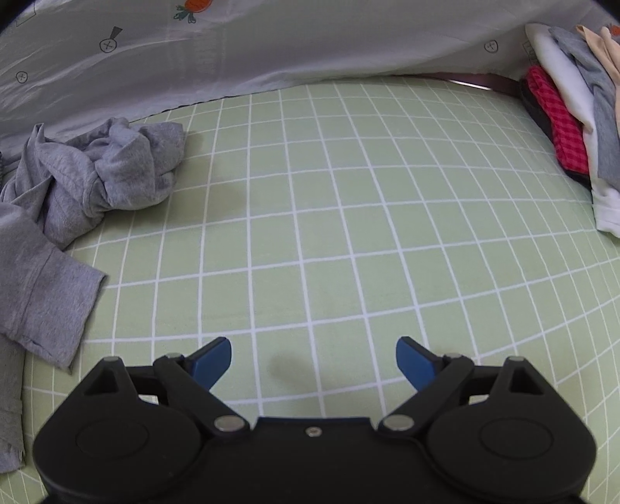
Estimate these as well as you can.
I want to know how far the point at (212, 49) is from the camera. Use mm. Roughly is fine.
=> 273 mm
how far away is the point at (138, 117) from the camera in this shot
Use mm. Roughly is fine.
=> 315 mm
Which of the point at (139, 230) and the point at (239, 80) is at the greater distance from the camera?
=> the point at (239, 80)
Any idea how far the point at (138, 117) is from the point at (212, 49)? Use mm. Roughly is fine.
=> 143 mm
